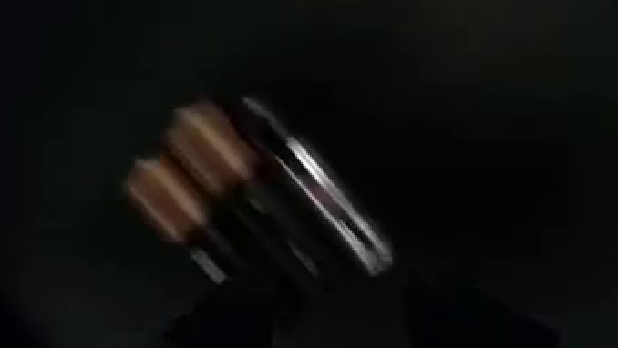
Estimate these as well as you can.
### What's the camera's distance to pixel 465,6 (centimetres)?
Approximately 13 cm.

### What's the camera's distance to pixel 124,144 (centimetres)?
Approximately 13 cm.

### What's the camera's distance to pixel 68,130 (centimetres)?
Approximately 13 cm.

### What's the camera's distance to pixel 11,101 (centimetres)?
Approximately 13 cm.

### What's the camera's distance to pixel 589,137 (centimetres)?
Approximately 13 cm.

